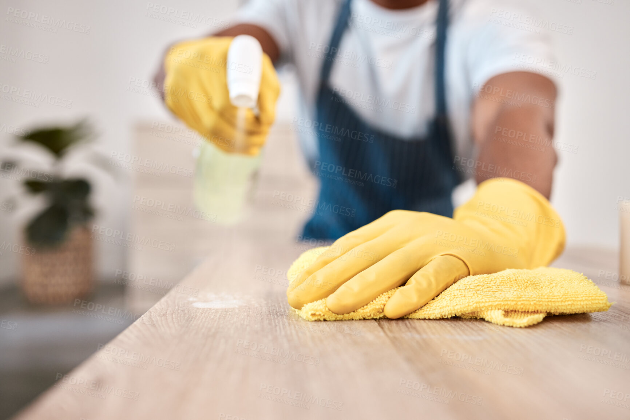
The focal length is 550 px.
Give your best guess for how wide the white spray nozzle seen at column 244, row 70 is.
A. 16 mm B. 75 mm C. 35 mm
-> C
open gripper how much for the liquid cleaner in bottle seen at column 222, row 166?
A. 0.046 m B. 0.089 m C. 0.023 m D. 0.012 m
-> B
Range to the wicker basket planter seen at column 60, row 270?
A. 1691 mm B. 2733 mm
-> A
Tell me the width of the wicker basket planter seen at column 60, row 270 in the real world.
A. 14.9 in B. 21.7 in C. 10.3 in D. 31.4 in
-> C
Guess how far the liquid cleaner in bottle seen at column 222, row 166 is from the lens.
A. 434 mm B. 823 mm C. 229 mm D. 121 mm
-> B
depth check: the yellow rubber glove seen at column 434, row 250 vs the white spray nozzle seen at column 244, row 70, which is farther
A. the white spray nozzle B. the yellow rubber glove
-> A
